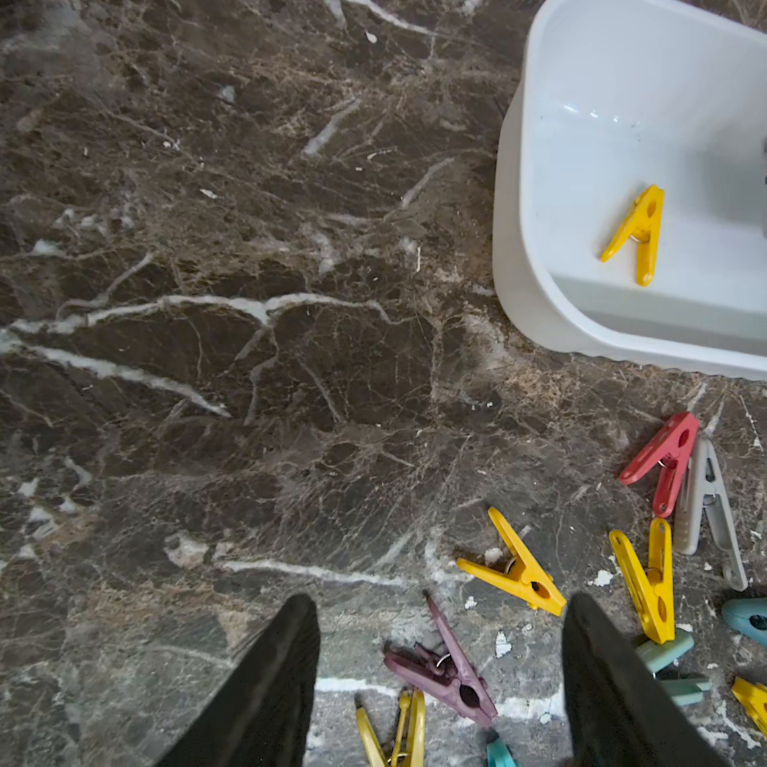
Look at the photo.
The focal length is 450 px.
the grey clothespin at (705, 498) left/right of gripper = right
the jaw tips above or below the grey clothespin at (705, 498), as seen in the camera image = below
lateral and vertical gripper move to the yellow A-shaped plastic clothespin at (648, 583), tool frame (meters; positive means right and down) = (0.11, 0.10)
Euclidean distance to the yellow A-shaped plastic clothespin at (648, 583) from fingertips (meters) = 0.18
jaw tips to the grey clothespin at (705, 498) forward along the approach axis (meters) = 0.13
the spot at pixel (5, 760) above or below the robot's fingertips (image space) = below
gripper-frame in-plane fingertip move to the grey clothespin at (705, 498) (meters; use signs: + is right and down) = (0.15, 0.08)
